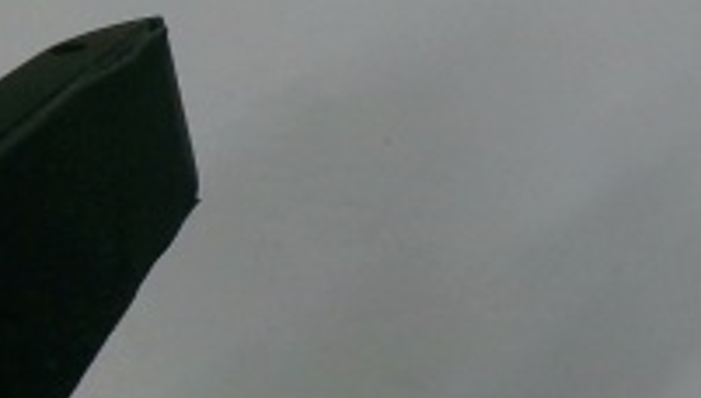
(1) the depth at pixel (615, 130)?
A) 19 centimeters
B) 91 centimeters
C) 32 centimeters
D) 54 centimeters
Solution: A)
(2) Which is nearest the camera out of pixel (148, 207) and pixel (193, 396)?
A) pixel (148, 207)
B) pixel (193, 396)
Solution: A)
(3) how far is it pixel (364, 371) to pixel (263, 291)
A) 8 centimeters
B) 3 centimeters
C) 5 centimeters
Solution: B)
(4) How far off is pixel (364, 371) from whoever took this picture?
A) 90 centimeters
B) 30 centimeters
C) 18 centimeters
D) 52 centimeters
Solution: C)
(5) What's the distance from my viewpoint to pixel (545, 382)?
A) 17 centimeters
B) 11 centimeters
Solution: A)
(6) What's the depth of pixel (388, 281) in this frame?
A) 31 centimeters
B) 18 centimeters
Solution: B)
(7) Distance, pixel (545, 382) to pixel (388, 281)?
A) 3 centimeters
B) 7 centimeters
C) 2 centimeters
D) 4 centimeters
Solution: D)
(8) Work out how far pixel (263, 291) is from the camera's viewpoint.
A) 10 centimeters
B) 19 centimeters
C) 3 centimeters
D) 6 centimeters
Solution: B)
